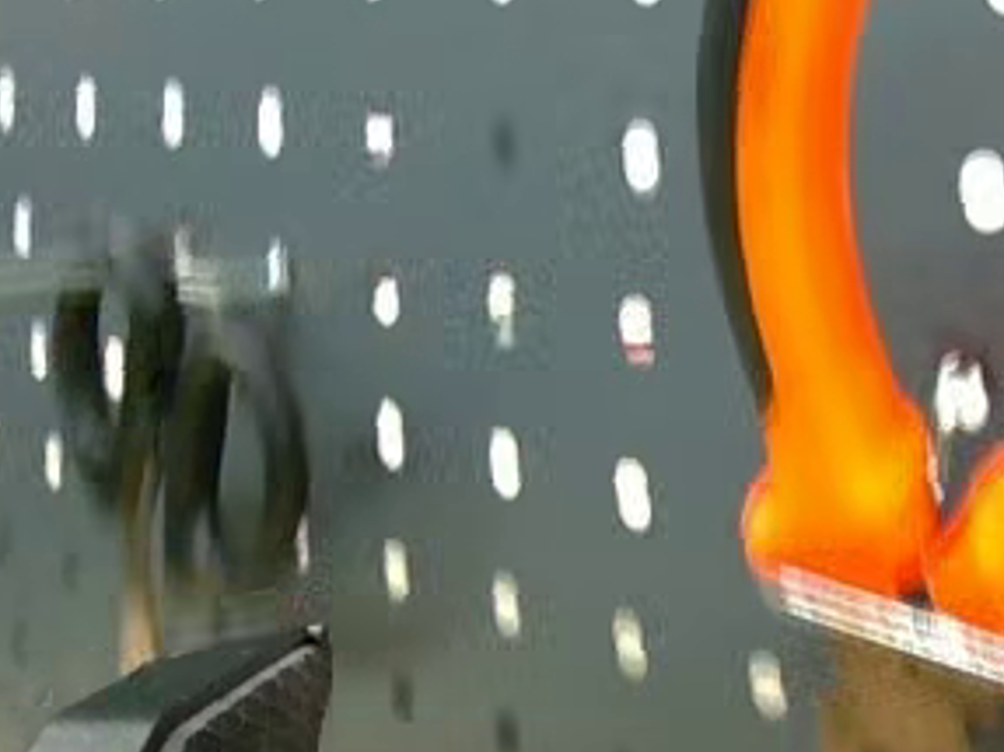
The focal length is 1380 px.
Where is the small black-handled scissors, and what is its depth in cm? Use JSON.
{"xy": [145, 442], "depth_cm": 22.7}
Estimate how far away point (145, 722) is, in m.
0.078
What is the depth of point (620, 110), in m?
0.176
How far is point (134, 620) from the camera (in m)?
0.245
